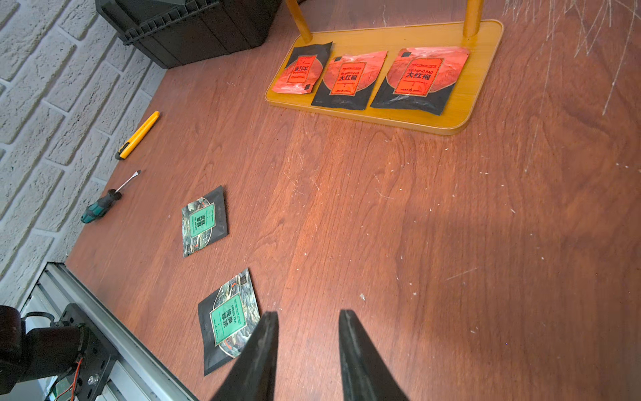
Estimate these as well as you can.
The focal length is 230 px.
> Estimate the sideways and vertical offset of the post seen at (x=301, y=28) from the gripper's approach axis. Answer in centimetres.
Move 1.6 centimetres left and 15.2 centimetres up.
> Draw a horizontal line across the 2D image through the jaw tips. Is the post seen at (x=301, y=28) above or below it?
The post seen at (x=301, y=28) appears above the jaw tips in the 2D image.
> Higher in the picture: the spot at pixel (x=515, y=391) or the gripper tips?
The gripper tips are higher in the picture.
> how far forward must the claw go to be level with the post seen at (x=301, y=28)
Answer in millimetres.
Estimated 377 millimetres.
